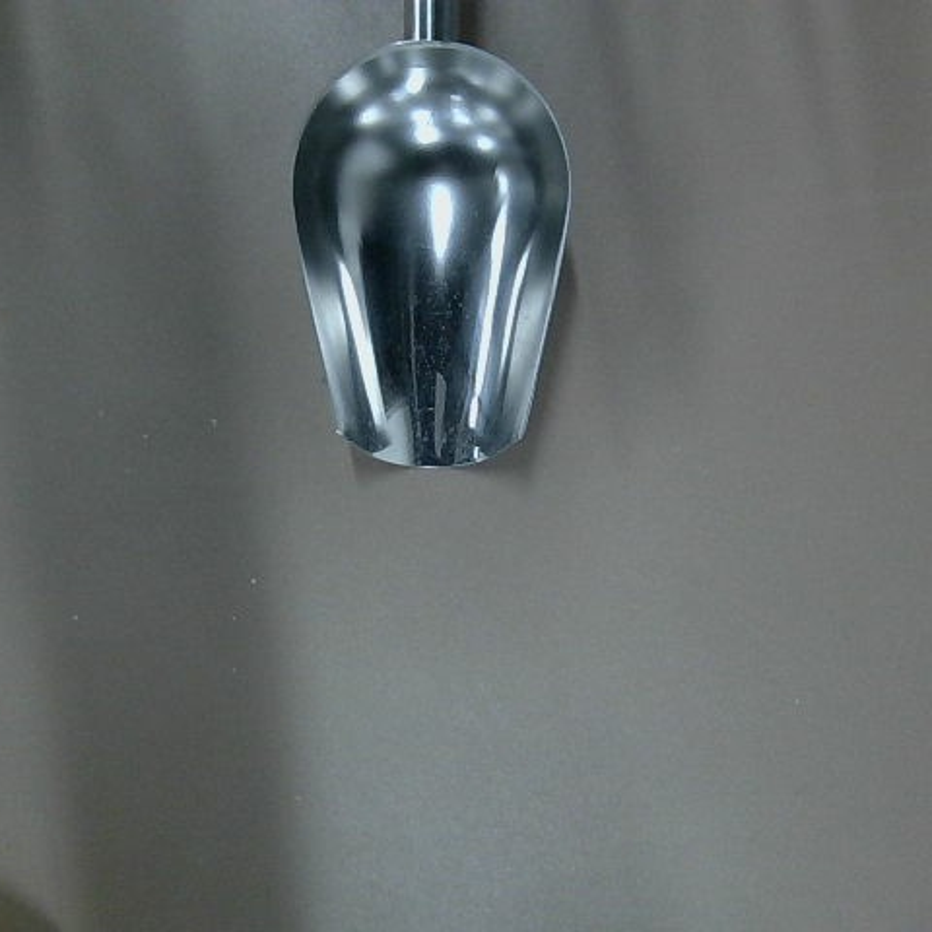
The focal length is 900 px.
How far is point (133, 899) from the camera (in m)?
0.350
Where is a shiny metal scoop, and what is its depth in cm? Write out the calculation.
Pixel: (433, 166)
Endpoints: (299, 233), (564, 233)
Size in pixels = 564 - 299 = 265 px
True size ≈ 9.2 cm
Depth = focal length · true size / size in pixels = 900 · 9.2 / 265 = 31.2 cm
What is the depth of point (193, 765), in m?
0.350
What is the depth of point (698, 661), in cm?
35.2
